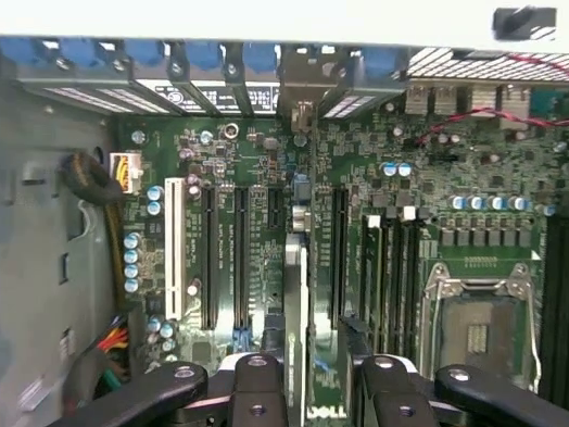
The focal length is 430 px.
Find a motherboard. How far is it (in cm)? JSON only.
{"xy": [416, 218], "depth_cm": 26.0}
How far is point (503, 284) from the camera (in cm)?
28.1
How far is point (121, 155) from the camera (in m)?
0.241
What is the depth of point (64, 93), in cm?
17.8
